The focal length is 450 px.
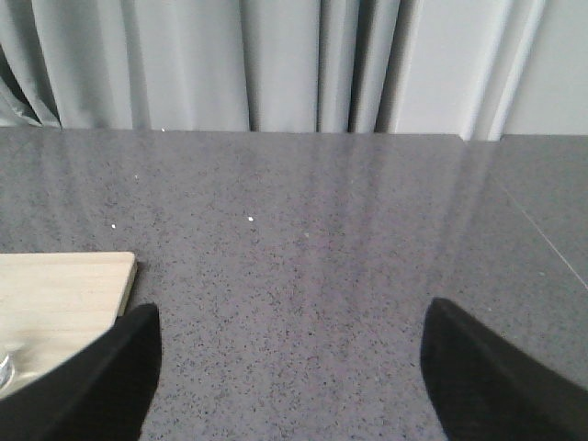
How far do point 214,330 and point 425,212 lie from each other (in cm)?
30.7

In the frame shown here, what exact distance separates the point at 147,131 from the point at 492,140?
563 mm

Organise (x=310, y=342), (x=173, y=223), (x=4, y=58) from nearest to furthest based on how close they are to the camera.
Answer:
(x=310, y=342) → (x=173, y=223) → (x=4, y=58)

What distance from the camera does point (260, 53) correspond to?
0.680m

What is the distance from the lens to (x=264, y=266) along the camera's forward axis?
470mm

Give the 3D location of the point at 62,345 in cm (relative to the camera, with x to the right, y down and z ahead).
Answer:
(-18.4, 10.6, 35.7)

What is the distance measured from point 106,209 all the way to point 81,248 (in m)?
0.072

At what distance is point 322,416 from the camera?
0.340 meters

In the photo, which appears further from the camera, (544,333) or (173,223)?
(173,223)

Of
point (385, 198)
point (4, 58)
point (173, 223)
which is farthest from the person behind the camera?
point (4, 58)

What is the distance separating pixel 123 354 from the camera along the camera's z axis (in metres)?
0.091

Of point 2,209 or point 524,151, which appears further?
point 524,151

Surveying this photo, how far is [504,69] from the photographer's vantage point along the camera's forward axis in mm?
695

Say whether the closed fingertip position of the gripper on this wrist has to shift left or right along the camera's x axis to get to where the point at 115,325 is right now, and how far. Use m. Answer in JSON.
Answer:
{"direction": "left", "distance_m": 0.041}

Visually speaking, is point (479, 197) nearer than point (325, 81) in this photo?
Yes

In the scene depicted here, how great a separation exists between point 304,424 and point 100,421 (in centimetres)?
28.3

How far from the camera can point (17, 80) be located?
2.140 ft

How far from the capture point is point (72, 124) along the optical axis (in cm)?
70.7

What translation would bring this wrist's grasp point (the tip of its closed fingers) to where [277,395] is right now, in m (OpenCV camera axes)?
(-0.017, 0.112, 0.235)

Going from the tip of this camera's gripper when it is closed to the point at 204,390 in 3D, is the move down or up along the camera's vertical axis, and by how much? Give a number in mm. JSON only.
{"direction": "down", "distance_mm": 108}

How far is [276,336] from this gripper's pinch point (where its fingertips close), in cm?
29.2

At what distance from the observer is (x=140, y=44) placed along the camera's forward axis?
68.0 cm

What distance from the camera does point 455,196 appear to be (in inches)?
23.77

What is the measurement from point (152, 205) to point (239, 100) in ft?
0.802

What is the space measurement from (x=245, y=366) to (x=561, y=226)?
1.396 ft

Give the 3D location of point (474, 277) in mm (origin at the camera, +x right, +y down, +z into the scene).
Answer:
(186, 69, 474)

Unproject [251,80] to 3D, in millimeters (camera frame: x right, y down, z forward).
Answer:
(-72, -204, 705)
